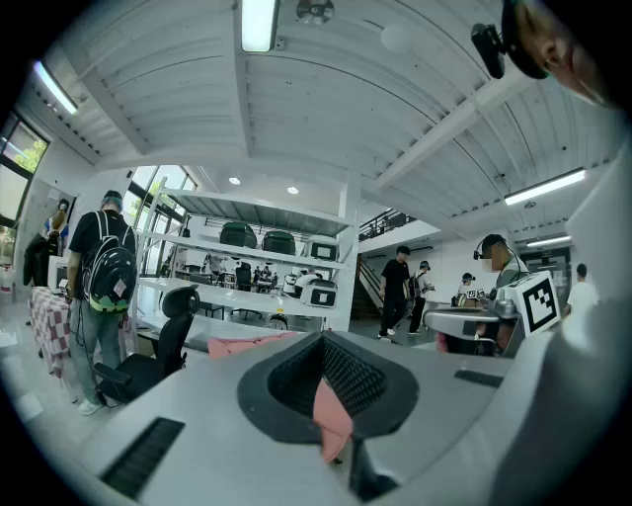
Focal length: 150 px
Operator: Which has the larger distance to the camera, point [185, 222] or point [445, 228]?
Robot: Point [445, 228].
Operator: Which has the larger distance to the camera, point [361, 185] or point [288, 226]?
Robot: Point [361, 185].
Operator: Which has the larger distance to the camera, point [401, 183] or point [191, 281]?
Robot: Point [401, 183].
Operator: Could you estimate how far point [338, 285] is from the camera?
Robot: About 1.68 m.
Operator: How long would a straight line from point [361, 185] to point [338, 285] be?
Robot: About 1.48 m.
